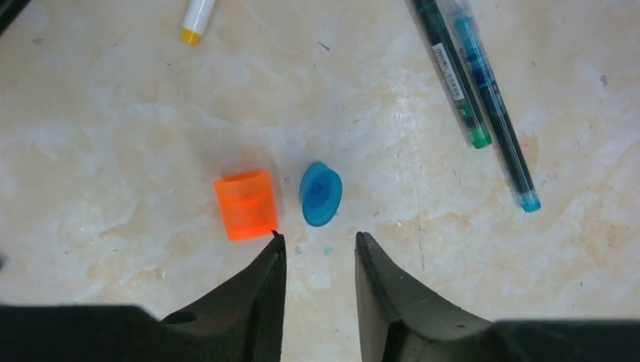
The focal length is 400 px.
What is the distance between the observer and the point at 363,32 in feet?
0.650

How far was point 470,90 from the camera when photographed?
0.202 metres

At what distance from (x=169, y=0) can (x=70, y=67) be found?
0.054 meters

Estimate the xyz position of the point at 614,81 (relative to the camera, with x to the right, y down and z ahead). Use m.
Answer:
(0.164, -0.055, 0.221)

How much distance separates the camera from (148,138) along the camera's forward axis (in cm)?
19.4

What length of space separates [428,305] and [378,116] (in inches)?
5.43

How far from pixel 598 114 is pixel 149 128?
24.1 cm

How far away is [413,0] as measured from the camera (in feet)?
0.643

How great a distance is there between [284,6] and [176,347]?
0.179m

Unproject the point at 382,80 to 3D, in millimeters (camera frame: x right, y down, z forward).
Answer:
(32, -51, 204)

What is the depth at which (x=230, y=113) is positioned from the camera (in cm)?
19.7

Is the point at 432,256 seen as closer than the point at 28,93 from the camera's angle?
No

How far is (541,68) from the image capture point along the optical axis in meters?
0.213

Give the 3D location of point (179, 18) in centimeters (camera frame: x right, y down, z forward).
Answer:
(-6.5, -7.5, 18.6)

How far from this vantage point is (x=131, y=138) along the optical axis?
0.632ft

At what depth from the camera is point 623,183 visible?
0.766 ft

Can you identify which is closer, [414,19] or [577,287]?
[414,19]

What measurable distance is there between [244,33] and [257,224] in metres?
0.091

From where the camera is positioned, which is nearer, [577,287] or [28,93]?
[28,93]

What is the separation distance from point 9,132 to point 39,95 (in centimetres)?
2.2

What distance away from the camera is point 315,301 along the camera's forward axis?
0.221 metres
